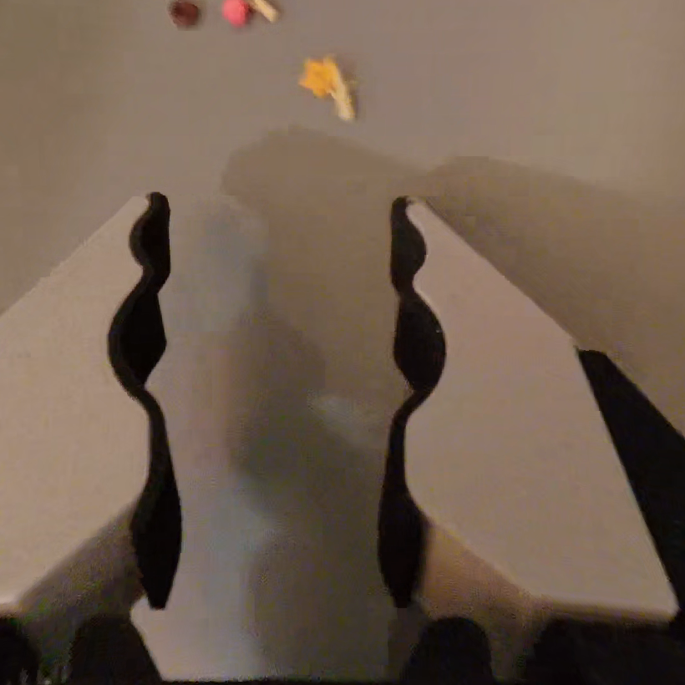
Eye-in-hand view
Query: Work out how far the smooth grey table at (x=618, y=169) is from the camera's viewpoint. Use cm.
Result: 14.5
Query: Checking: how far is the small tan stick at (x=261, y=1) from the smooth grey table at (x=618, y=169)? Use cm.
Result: 9.9
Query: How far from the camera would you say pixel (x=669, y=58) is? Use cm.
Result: 14.6
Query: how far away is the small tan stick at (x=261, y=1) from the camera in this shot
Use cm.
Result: 16.9
